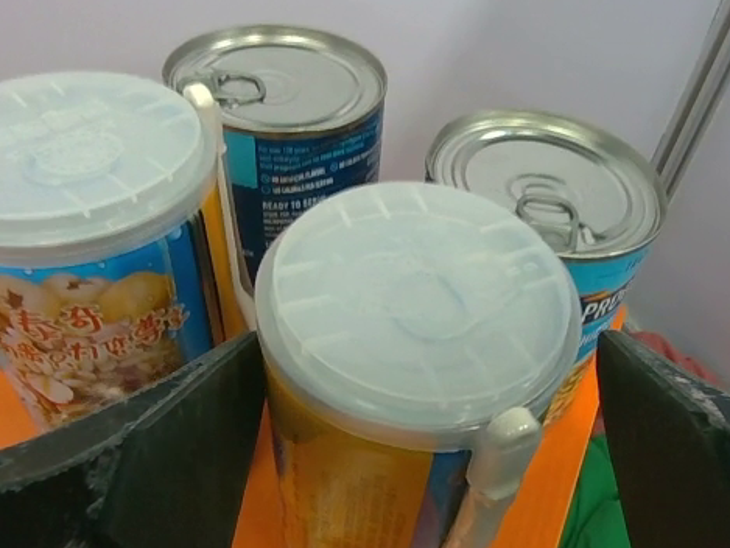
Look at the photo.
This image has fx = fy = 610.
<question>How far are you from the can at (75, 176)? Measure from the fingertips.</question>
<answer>8.7 centimetres.</answer>
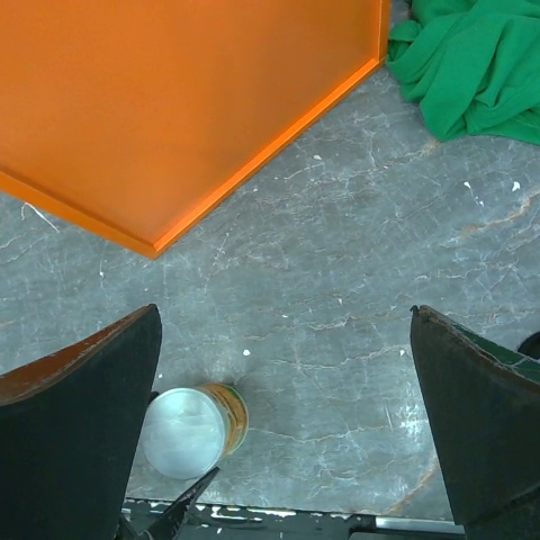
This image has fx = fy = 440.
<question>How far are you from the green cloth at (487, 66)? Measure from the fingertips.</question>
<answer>36.4 centimetres.</answer>
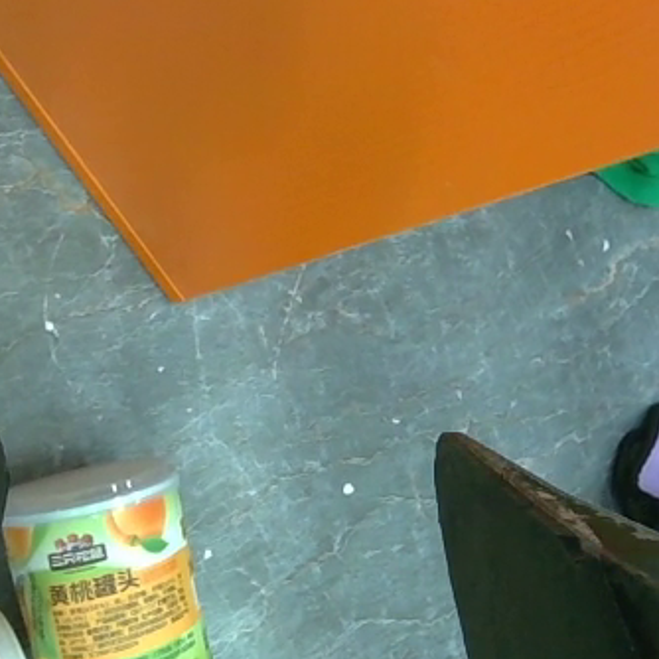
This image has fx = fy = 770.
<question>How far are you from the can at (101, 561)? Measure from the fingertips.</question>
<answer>15.4 centimetres.</answer>
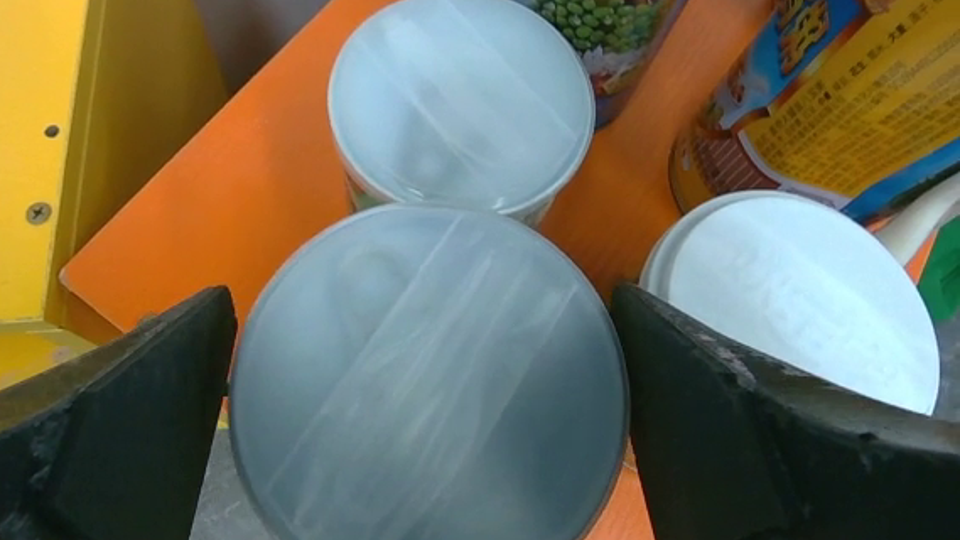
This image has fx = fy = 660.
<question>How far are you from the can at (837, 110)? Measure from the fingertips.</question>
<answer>11.0 centimetres.</answer>
